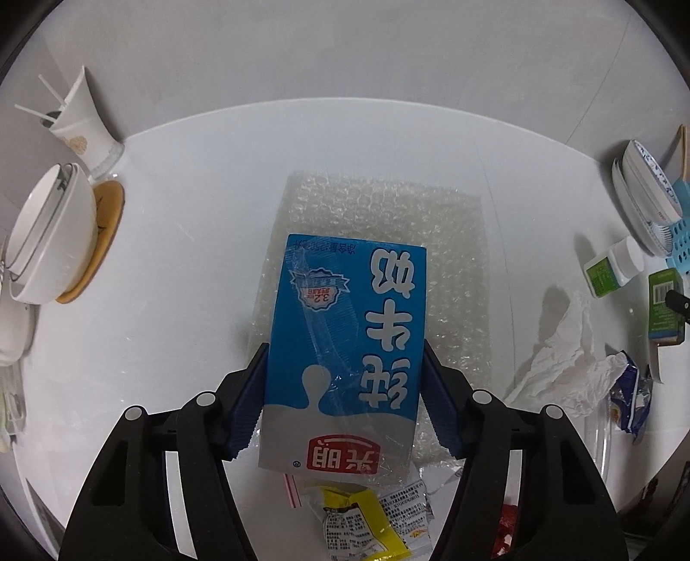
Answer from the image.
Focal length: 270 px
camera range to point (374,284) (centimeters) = 10.7
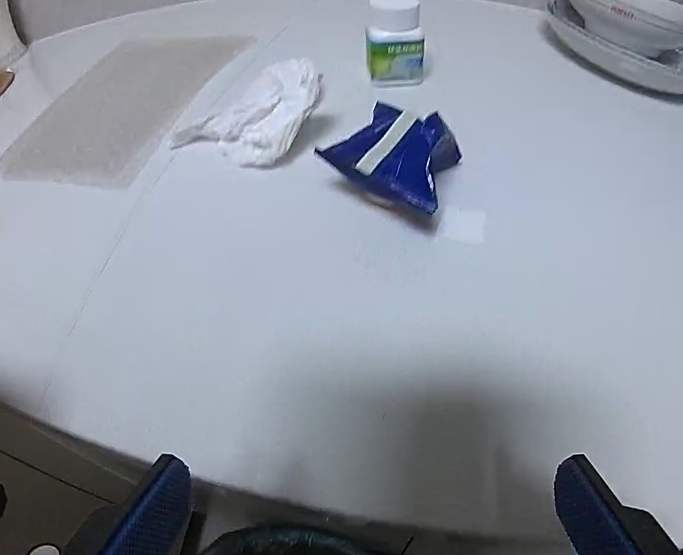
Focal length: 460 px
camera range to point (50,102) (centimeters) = 41.3
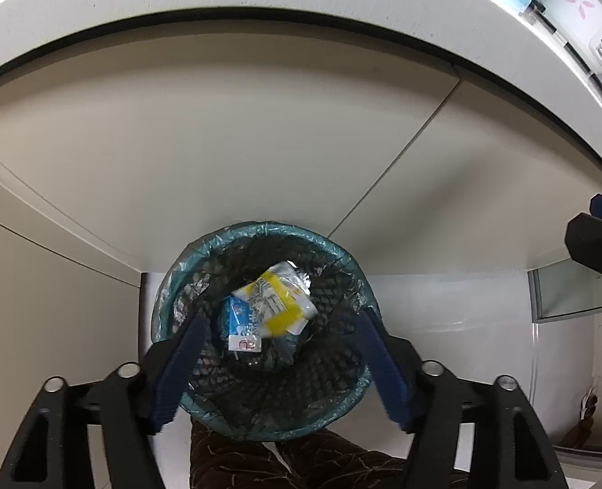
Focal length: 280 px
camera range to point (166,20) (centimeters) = 9.0
